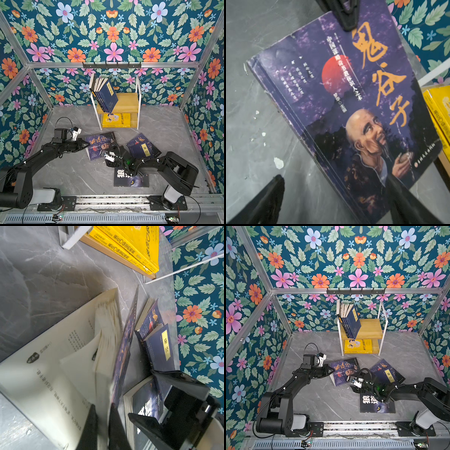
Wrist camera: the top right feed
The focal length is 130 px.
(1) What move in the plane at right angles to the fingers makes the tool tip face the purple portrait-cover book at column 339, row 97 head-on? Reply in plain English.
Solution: To point right at the purple portrait-cover book at column 339, row 97, I need to shift 0.9 cm right and 3.9 cm up.
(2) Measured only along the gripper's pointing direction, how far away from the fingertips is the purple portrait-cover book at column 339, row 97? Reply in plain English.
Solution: Counting only the direction the gripper points, the purple portrait-cover book at column 339, row 97 is ahead of the jaw tips by 5.8 cm.
